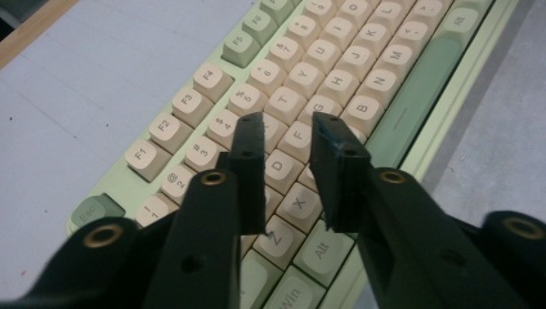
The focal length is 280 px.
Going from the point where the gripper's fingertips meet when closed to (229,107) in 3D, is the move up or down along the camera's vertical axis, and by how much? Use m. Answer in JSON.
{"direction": "up", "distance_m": 0.021}

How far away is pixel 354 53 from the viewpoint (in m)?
0.153

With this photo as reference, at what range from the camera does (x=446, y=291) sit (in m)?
0.046

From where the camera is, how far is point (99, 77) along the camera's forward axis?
241 mm

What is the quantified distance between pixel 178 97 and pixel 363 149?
0.112 metres

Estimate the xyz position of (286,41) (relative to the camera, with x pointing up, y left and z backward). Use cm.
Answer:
(6.6, -0.8, -16.2)

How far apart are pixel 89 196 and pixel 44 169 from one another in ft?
0.311

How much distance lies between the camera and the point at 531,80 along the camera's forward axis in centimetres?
15.6

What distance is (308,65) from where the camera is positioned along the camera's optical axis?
15.5cm

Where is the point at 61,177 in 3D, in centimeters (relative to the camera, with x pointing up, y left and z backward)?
(-1.6, 15.5, -20.2)

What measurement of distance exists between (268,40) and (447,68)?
101 millimetres

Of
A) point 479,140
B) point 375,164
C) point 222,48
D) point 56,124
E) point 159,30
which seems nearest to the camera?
point 375,164

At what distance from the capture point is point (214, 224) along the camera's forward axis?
61 millimetres

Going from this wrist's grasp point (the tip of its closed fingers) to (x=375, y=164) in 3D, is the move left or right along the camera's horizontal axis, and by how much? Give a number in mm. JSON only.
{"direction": "right", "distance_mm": 42}

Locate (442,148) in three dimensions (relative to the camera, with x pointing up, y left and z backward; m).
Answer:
(0.003, -0.092, -0.151)

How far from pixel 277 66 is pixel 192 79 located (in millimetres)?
52

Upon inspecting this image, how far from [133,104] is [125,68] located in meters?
0.044

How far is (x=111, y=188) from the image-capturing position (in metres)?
0.151

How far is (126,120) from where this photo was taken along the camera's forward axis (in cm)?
21.2

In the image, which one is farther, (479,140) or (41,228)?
(41,228)

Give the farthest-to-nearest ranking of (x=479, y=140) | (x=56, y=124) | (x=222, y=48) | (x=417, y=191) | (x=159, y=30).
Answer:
(x=159, y=30)
(x=56, y=124)
(x=222, y=48)
(x=479, y=140)
(x=417, y=191)

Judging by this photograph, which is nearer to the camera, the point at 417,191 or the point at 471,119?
the point at 417,191

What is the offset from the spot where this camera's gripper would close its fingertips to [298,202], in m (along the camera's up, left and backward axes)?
(-0.026, -0.006, -0.017)

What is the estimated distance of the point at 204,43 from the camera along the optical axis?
0.231 metres

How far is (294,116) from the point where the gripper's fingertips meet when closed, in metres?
0.044

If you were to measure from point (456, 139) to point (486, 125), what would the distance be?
0.018 metres

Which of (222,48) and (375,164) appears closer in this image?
(375,164)
